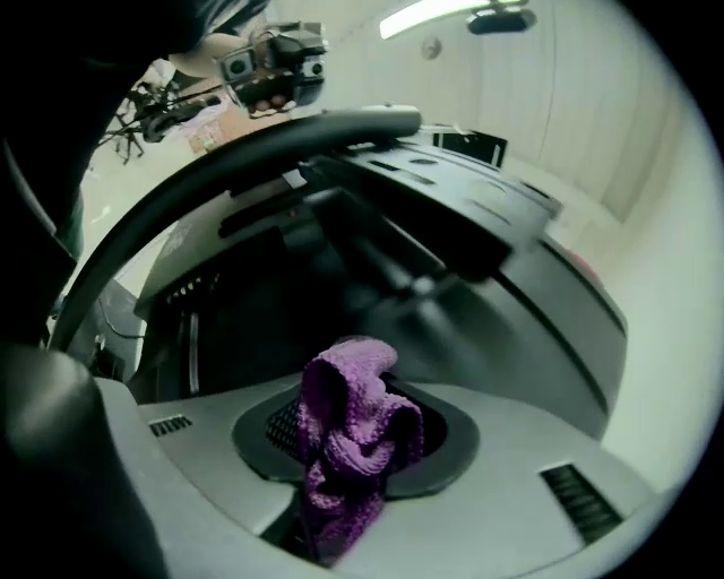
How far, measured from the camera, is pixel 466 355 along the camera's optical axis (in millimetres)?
121

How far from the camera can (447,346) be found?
12.7 centimetres

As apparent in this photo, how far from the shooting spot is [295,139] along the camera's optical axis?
15.4 centimetres

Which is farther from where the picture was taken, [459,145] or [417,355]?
[459,145]

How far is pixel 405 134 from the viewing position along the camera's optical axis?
19.4 cm

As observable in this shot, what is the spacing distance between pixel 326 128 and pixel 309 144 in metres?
0.028

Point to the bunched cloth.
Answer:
[353, 435]

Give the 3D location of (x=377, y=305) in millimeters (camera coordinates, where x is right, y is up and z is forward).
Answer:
(17, -18, 157)

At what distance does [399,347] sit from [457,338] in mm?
50

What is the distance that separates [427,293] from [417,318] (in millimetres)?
28

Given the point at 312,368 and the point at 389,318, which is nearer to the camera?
the point at 312,368

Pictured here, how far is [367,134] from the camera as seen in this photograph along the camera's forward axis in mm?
179

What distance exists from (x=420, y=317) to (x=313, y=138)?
229 millimetres

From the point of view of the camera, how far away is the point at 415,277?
0.169 meters

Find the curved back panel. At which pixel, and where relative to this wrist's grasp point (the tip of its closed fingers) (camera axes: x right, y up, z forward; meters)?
(475, 307), offset (0.116, 0.034, 0.035)

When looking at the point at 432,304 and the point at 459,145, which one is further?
the point at 459,145

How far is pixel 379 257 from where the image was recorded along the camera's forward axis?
0.190 meters

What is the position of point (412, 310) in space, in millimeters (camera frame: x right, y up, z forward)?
(48, -21, 150)

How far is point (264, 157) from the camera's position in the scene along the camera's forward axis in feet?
0.504
